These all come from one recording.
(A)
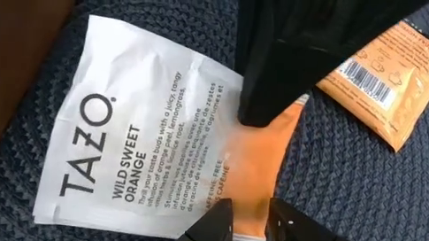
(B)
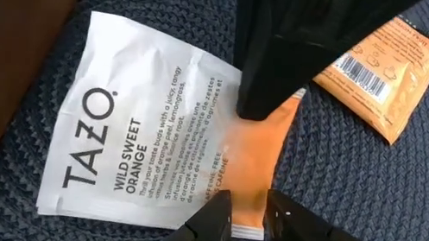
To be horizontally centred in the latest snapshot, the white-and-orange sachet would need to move right.
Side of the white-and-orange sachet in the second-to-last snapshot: left.
